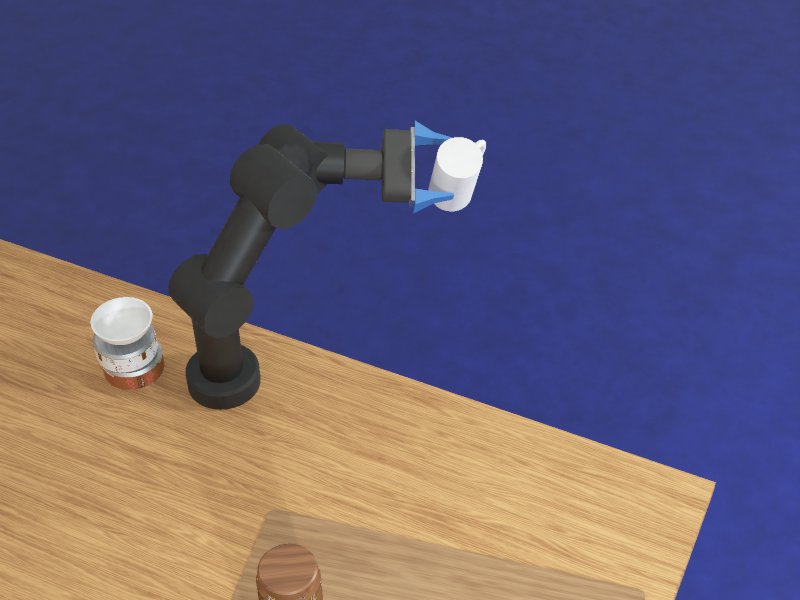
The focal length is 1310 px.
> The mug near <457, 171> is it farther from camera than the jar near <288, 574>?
yes
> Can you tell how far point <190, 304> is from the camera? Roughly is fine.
Relative to the camera, point <190, 304> sits at a depth of 1.7 meters.
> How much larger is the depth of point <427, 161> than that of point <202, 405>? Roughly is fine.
Point <427, 161> sits deeper in the scene than point <202, 405>, by 1.7 meters.
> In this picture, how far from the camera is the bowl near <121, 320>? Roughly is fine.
The range from the camera to the bowl near <121, 320> is 1.8 meters.
